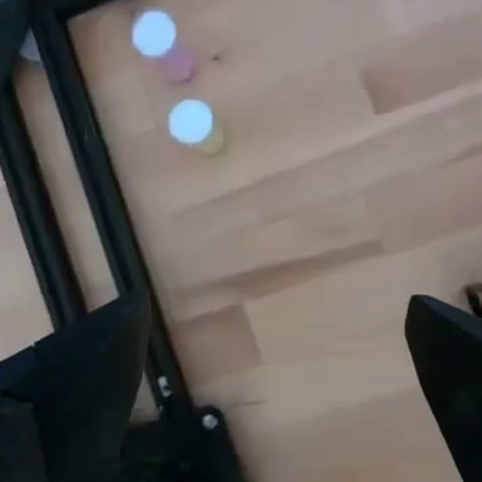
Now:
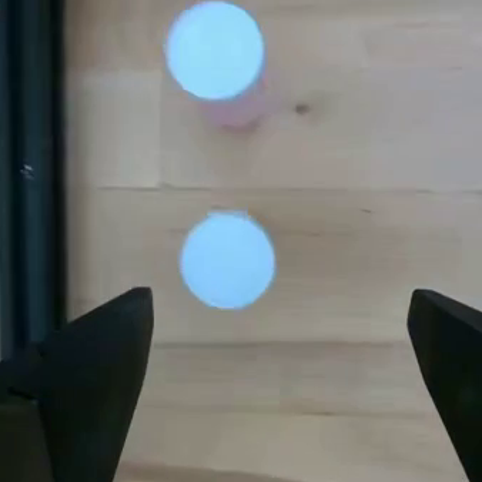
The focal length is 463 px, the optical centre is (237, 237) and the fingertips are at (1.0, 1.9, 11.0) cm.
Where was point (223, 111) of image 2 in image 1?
[172, 67]
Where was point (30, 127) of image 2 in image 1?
[81, 116]
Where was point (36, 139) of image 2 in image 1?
[85, 120]
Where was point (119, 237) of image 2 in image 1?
[145, 161]
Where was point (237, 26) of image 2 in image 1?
[160, 19]
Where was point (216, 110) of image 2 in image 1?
[168, 68]
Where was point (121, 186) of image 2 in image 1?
[137, 133]
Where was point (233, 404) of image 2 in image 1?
[237, 228]
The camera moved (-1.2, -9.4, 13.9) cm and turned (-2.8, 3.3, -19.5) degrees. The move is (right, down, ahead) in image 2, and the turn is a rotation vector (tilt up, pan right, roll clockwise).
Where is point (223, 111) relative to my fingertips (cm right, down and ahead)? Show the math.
Match in image 1: (172, 67)
Lens distortion: small
With the camera's turn undone = (172, 67) rotated by (2.8, -3.3, 19.5) degrees = (210, 23)
Disparity in y = 23 - 111 = -88 px
Pixels from centre = 23 - 237 = -214 px
Depth = (focal length · move down - pixels from centre · move ahead) / disparity = (463 · (-9.4) - (-214) · 13.9) / (-88) = (-4352.2 - (-2974.6)) / (-88) = -1377.6 / (-88) = 15.7 cm
Right of the camera = (x - centre x) · depth / focal length = (223 - 237) · 15.7 / 463 = -0.5 cm
Down from the camera = (y - centre y) · depth / focal length = (111 - 237) · 15.7 / 463 = -4.3 cm
From the fingertips = (right, down, depth) - fingertips = (-0.5, -4.3, 15.7) - (1.0, 1.9, 11.0) = (-1.5, -6.2, 4.7) cm
Would the fingertips close on that exact spot? no
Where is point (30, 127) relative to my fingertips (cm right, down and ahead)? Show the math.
Match in image 1: (81, 116)
Lens distortion: small
With the camera's turn undone = (81, 116) rotated by (2.8, -3.3, 19.5) degrees = (104, 38)
Disparity in y = 38 - 127 = -89 px
Pixels from centre = 38 - 237 = -199 px
Depth = (focal length · move down - pixels from centre · move ahead) / disparity = (463 · (-9.4) - (-199) · 13.9) / (-89) = (-4352.2 - (-2766.1)) / (-89) = -1586.1 / (-89) = 17.8 cm
Right of the camera = (x - centre x) · depth / focal length = (30 - 237) · 17.8 / 463 = -8.0 cm
Down from the camera = (y - centre y) · depth / focal length = (127 - 237) · 17.8 / 463 = -4.2 cm
From the fingertips = (right, down, depth) - fingertips = (-8.0, -4.2, 17.8) - (1.0, 1.9, 11.0) = (-9.0, -6.1, 6.8) cm
Would the fingertips close on that exact spot? no
